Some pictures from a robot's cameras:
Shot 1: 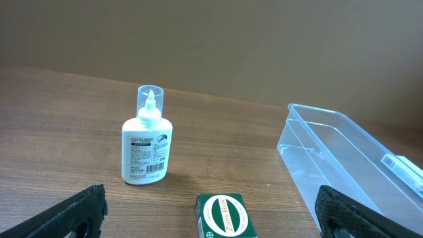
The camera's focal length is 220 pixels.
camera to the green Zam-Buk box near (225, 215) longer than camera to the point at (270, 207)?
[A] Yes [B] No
[B] No
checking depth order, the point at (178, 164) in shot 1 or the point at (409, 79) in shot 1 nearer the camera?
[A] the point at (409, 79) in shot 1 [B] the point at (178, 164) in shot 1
[B] the point at (178, 164) in shot 1
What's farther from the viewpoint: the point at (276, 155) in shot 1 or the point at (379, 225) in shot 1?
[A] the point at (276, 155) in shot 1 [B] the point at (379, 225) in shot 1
[A] the point at (276, 155) in shot 1
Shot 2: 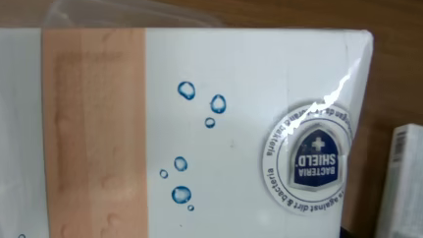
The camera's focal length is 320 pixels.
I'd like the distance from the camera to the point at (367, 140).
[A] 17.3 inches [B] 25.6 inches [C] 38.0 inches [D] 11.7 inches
[D] 11.7 inches
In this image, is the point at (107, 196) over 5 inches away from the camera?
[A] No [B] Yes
[A] No
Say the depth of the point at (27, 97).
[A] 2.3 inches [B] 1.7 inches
[A] 2.3 inches
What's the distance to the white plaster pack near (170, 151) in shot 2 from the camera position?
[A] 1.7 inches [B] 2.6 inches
[B] 2.6 inches
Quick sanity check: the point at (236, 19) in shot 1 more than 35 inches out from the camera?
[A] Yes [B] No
[B] No
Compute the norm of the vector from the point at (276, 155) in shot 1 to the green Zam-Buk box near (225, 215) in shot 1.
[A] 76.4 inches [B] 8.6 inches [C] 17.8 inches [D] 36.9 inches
[B] 8.6 inches
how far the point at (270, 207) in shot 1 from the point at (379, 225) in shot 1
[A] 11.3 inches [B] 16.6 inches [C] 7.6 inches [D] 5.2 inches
[A] 11.3 inches
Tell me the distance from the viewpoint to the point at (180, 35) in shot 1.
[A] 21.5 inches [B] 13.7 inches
[A] 21.5 inches
